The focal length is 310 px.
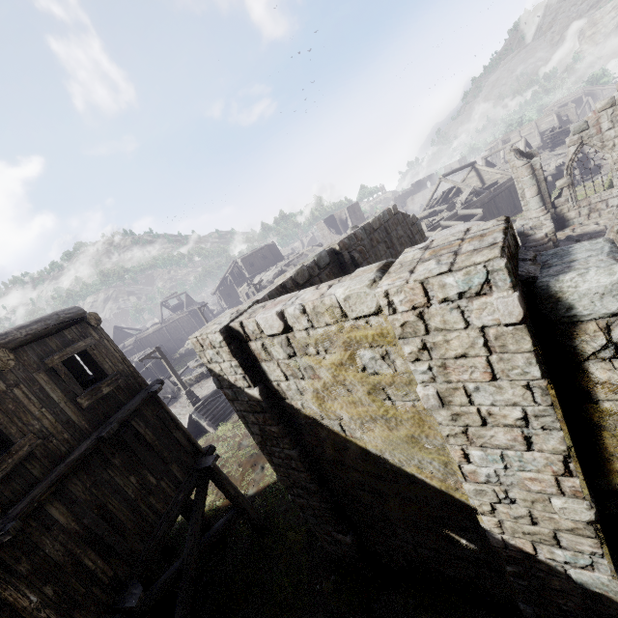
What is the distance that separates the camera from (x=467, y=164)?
34.4 metres

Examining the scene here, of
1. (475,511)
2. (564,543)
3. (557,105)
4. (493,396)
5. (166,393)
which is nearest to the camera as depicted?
(493,396)

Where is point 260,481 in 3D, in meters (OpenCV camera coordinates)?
(-2.24, 7.91, 14.19)

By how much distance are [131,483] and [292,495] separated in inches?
155

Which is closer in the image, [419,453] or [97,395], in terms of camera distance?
[419,453]

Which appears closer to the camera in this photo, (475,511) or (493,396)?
(493,396)

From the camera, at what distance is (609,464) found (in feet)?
11.1

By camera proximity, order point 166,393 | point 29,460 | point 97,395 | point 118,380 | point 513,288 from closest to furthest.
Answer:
point 513,288, point 29,460, point 97,395, point 118,380, point 166,393

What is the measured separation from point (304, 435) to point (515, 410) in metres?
4.26

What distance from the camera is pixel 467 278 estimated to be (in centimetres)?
292

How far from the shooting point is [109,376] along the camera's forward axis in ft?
26.9

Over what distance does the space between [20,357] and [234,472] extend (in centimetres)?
1129

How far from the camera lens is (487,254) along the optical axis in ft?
9.30

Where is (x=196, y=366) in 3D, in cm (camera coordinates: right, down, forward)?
(-979, 500, 2689)

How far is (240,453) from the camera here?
1594cm

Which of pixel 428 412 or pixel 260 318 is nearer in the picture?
pixel 428 412

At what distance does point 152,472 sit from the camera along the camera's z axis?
26.6ft

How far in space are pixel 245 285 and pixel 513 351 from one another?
37.1 m

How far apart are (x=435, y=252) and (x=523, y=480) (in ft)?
9.64

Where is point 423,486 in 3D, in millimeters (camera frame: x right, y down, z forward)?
(1922, 2977, 5191)

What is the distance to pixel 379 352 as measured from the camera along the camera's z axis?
14.3 feet

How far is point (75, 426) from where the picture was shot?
7.04 meters

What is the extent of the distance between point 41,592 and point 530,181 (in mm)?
24015
